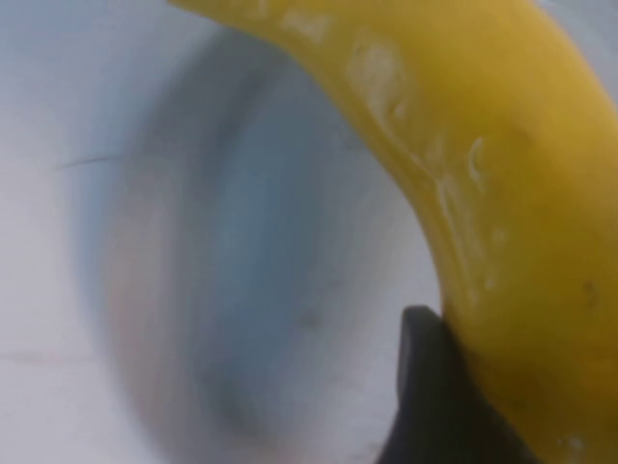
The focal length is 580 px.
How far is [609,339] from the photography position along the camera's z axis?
0.351 feet

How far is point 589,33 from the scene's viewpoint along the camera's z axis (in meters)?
0.175

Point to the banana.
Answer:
(502, 193)

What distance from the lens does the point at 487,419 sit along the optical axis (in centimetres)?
7.6

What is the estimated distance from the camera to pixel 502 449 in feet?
0.223

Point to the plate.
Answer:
(241,242)
